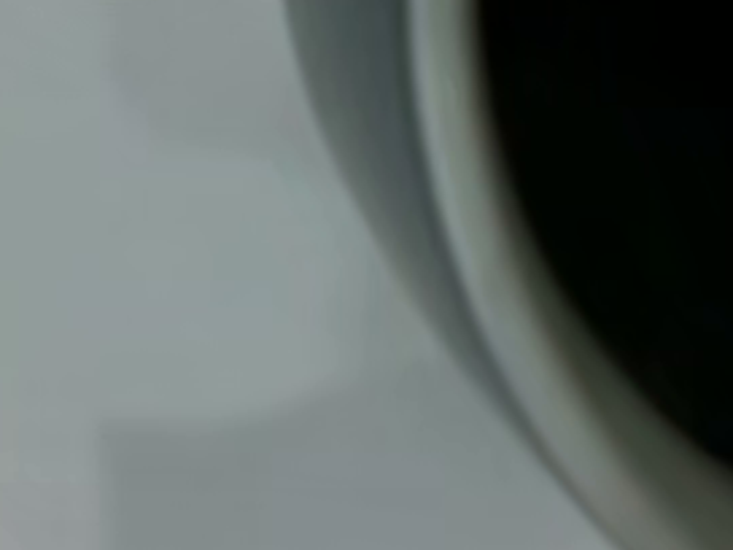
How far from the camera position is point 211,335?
18.9 centimetres

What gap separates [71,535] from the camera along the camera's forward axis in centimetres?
19.4

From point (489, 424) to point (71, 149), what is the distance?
0.058m

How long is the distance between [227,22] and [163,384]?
0.043m

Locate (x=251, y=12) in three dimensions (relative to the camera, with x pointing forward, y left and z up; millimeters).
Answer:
(179, 13, 29)

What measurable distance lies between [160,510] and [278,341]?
0.025 meters

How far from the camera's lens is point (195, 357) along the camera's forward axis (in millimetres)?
189

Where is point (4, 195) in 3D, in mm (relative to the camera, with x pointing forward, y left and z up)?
(183, 41, 9)

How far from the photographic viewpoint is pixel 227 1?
7.04 inches

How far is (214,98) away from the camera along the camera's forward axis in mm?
182

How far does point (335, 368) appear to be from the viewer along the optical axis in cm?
19.1

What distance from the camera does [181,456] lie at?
19.2cm

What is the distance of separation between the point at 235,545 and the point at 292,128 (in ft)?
0.167

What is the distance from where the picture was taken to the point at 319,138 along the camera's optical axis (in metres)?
0.183

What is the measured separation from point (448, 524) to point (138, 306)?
4.5 cm

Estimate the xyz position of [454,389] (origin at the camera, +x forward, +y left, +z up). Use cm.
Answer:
(19.2, -1.0, -1.3)

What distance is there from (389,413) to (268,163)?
0.033 meters

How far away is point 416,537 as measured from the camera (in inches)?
7.74
